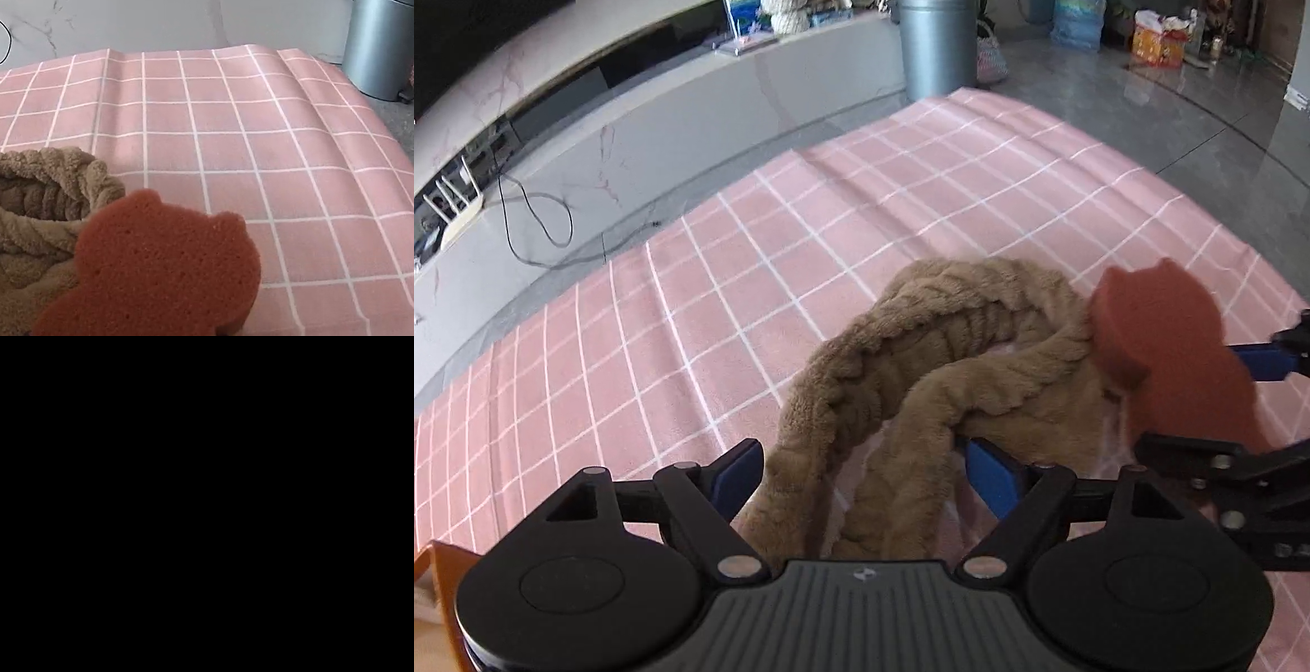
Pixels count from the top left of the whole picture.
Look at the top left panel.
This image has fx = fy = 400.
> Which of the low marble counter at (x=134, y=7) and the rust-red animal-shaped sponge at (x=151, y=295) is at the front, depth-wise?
The rust-red animal-shaped sponge
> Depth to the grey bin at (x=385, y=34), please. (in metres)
Roughly 1.098 metres
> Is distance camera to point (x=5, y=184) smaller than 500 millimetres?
Yes
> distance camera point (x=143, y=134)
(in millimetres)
Roughly 297 millimetres
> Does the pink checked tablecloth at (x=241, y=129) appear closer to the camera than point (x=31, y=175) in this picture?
No
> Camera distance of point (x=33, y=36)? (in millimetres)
Roughly 1183 millimetres
